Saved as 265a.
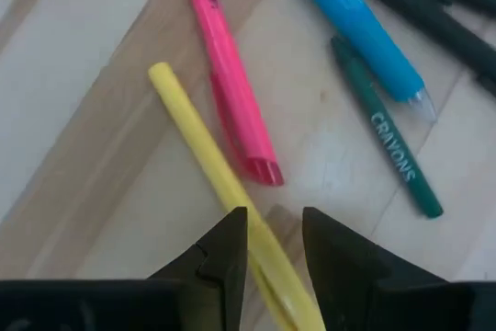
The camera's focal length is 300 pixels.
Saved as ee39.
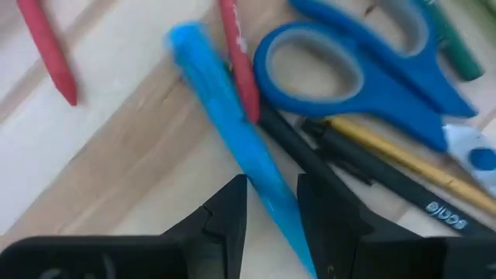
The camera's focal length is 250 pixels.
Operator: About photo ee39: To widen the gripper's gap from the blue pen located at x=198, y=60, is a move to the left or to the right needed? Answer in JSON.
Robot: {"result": "right"}
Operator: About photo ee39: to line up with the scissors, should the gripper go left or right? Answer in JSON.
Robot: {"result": "right"}
